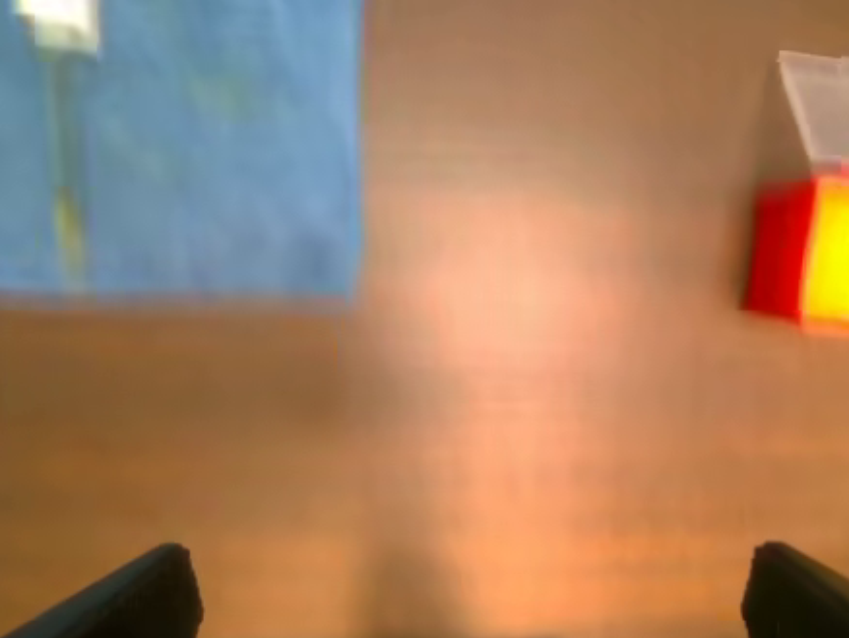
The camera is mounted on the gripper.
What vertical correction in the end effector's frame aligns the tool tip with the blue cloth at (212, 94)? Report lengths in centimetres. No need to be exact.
5 up

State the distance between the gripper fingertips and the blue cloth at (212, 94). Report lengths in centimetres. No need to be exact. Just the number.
34

